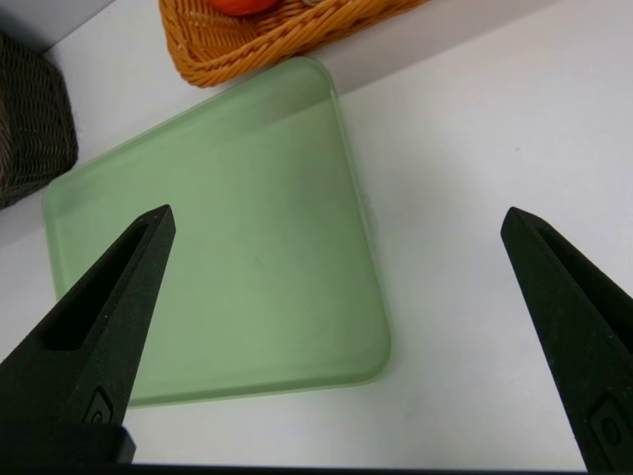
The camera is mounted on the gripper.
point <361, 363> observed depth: 33.9cm
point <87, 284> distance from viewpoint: 8.4cm
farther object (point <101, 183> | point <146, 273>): point <101, 183>
